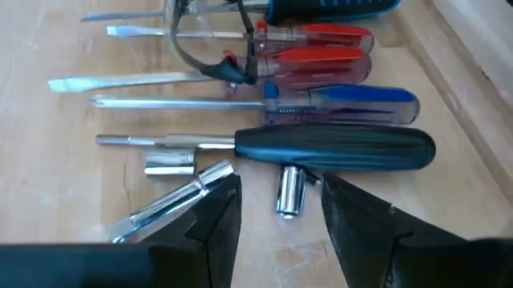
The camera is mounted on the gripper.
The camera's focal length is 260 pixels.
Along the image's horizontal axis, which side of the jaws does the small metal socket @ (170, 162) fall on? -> Left.
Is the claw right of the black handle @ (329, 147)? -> No.
